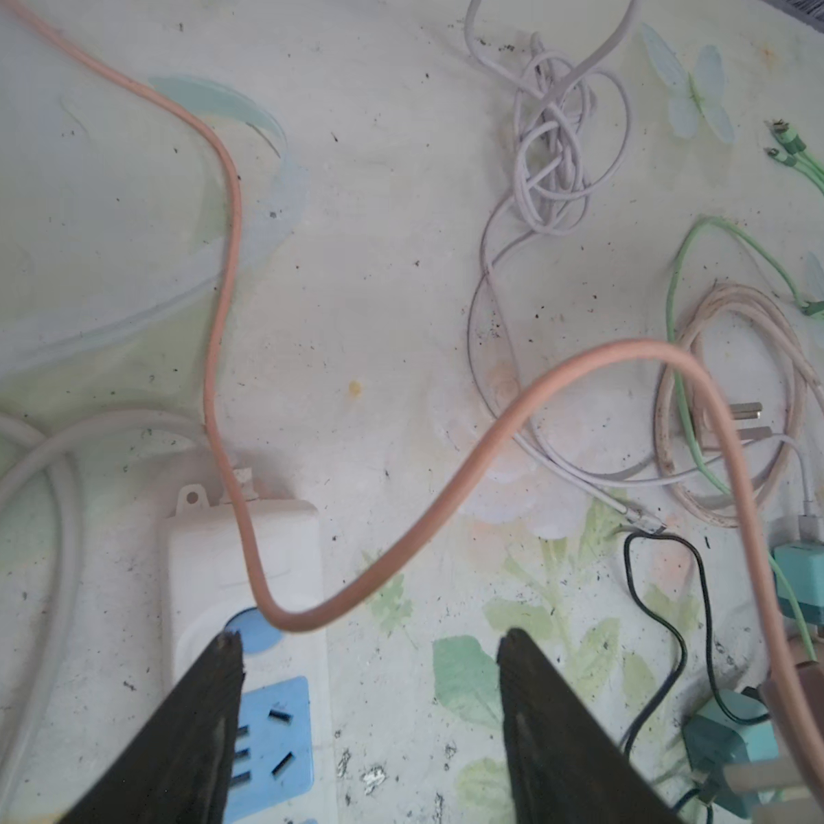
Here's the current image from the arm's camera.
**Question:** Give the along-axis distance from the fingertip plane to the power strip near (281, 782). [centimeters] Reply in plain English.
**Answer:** Approximately 2.0 cm.

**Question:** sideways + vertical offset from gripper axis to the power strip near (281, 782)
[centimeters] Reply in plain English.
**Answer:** Move the gripper 2.8 cm left and 8.3 cm down.

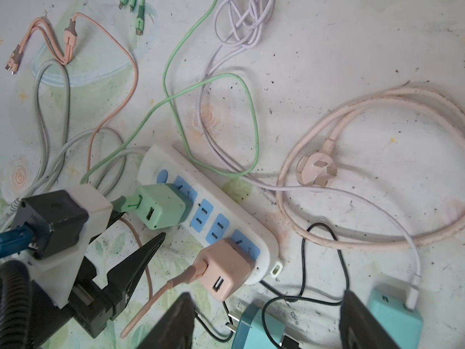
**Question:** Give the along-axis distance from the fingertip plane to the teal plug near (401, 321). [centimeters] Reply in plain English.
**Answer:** Approximately 6.1 cm.

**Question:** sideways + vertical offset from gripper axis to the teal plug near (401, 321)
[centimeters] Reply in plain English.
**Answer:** Move the gripper 11.3 cm right and 10.8 cm down.

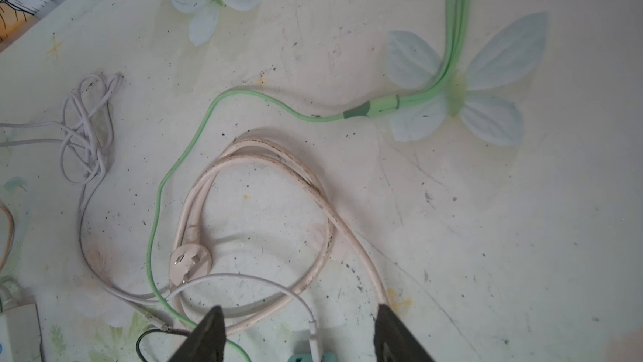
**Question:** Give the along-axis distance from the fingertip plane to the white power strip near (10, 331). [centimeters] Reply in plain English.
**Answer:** Approximately 12.5 cm.

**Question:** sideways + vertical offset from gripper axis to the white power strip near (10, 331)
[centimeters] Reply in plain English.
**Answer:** Move the gripper 33.9 cm left and 19.3 cm down.

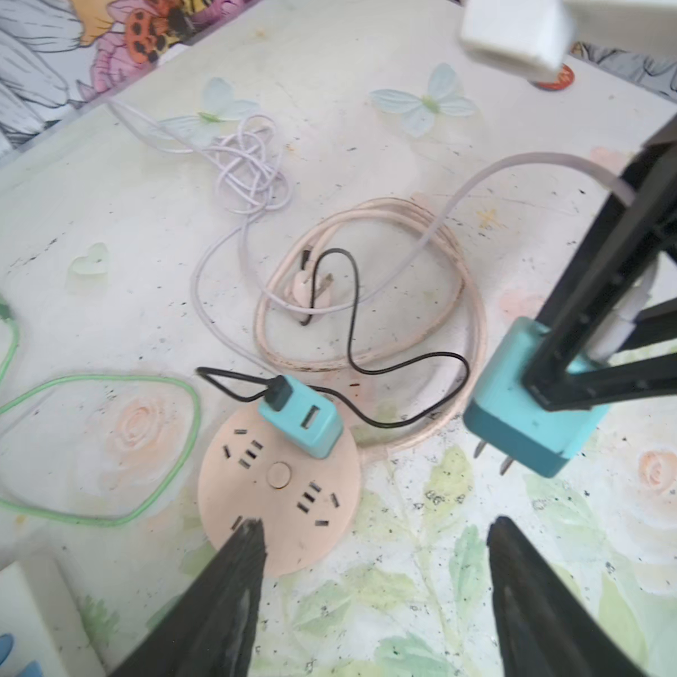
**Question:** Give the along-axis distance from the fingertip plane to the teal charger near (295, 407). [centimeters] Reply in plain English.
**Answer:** Approximately 10.9 cm.

